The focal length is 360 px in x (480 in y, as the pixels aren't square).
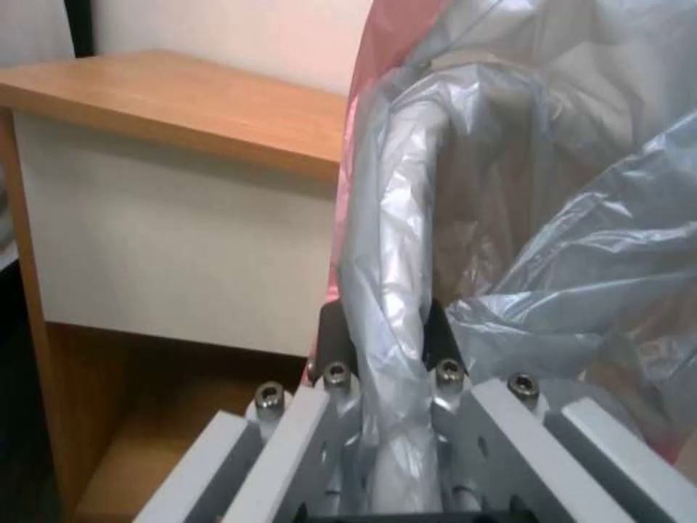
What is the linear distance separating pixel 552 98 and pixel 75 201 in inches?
13.72

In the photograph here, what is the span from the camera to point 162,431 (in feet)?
1.696

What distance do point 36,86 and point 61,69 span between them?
0.070 meters

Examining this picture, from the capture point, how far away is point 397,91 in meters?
0.146

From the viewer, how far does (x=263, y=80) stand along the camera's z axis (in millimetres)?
522

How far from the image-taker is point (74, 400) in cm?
39.4

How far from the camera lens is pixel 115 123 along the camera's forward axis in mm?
263

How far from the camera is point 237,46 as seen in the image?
0.553 m

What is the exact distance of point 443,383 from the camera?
102 millimetres

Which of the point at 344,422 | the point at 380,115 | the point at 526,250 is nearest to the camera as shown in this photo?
the point at 344,422

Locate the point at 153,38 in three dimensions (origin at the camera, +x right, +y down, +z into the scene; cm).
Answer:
(-30.1, -26.1, 53.8)

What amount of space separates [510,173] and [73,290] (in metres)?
0.369

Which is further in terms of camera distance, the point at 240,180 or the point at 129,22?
the point at 129,22

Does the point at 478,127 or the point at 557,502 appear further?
the point at 478,127

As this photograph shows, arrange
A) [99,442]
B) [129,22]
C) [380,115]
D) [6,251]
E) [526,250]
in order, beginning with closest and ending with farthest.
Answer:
[380,115], [526,250], [6,251], [99,442], [129,22]

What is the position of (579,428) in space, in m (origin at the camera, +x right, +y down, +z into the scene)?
(0.053, 0.028, 0.080)

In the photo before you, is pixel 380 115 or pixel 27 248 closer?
pixel 380 115

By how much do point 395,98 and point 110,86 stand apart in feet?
0.938

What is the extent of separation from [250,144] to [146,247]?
0.408 ft

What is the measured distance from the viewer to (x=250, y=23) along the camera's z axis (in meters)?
0.544

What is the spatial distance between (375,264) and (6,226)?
43.6cm

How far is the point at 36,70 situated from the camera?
28.9 centimetres

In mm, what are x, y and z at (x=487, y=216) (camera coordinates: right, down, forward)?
(68, -18, 173)
